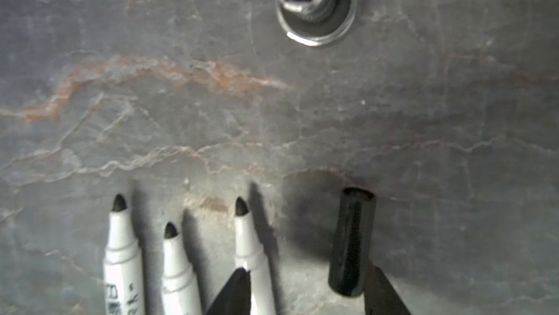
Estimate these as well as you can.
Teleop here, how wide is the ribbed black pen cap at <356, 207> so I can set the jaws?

1.3cm.

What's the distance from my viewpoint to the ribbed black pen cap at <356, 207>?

10.1cm.

